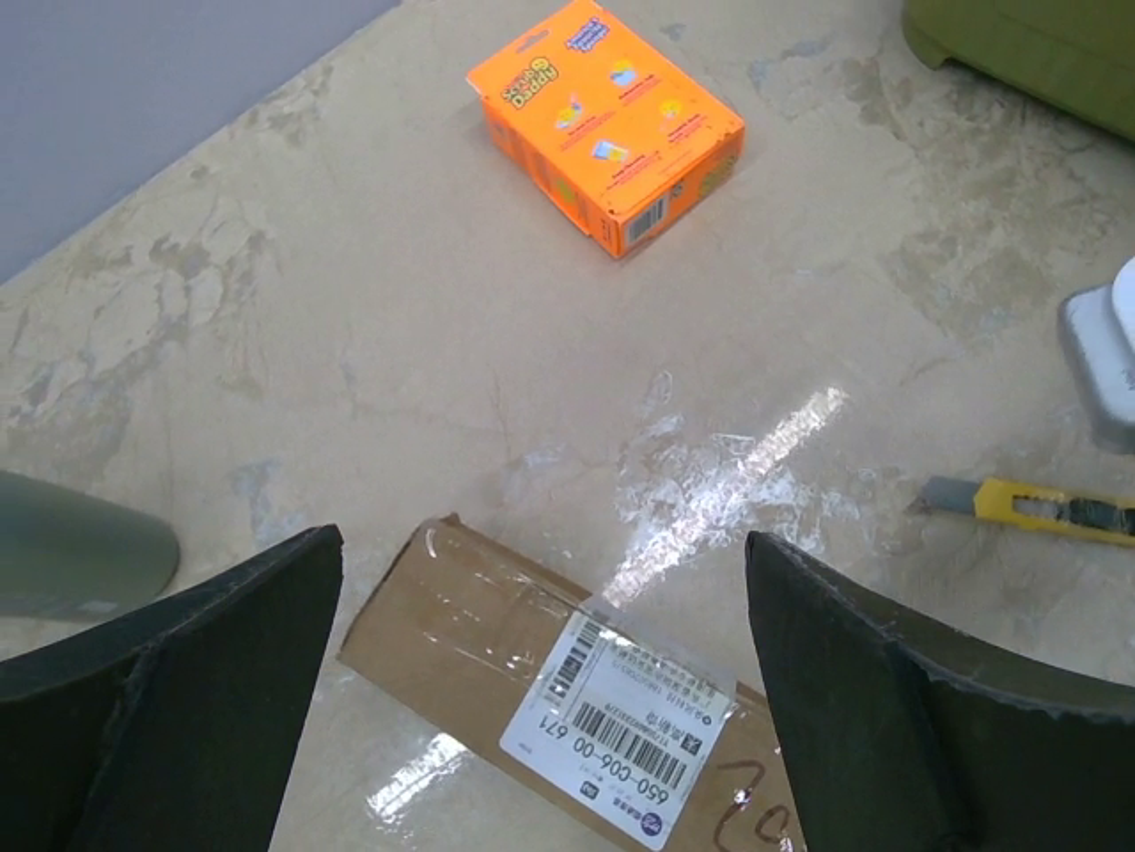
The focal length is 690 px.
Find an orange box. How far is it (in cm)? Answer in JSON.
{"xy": [612, 132], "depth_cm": 41.3}
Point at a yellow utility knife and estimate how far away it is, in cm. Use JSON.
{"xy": [1031, 506], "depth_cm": 35.5}
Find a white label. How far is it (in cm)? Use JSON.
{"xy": [616, 723], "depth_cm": 28.1}
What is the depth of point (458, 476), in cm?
39.7
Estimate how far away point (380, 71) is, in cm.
50.6
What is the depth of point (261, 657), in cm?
11.0
